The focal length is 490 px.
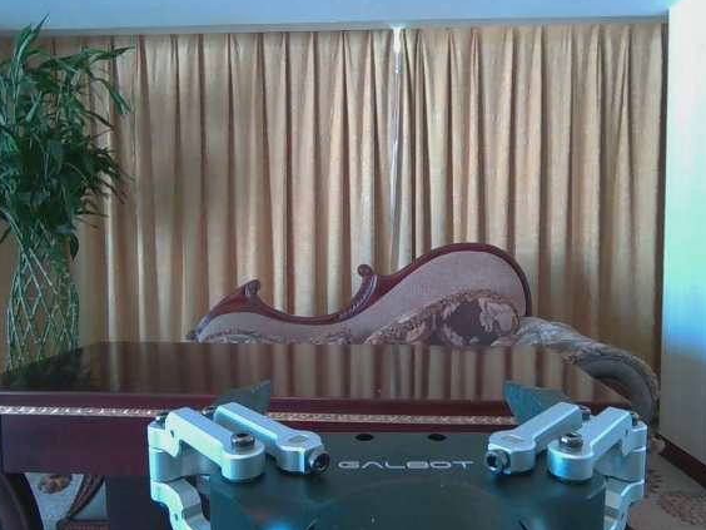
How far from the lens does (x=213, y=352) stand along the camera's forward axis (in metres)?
1.176

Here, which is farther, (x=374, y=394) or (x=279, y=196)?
(x=279, y=196)

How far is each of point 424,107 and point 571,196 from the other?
3.397ft

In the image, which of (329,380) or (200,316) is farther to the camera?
(200,316)

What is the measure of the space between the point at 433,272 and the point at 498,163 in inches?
38.01

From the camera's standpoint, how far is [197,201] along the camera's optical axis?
3.056m

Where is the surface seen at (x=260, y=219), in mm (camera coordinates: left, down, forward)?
(562, -275, 3028)

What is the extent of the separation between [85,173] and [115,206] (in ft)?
2.156

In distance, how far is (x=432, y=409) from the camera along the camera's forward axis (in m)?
0.816

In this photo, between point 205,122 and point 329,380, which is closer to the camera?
point 329,380

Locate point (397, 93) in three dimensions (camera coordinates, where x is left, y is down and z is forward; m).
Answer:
(-0.265, -1.021, 2.931)

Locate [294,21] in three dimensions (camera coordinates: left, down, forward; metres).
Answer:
(0.318, -1.331, 2.712)

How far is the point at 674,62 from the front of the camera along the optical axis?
7.946 ft

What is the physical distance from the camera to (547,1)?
245.0 cm

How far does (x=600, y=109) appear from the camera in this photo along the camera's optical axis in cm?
289.4

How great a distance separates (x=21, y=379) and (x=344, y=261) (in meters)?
2.134

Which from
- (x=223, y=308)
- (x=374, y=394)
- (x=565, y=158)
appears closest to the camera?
(x=374, y=394)

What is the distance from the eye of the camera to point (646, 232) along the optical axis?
2858 mm

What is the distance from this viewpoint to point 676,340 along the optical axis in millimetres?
2340

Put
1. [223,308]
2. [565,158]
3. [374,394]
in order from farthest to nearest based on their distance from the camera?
1. [565,158]
2. [223,308]
3. [374,394]

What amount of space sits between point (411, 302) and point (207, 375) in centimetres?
150.2

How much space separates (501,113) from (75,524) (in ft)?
9.351

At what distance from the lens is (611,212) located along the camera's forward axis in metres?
2.908
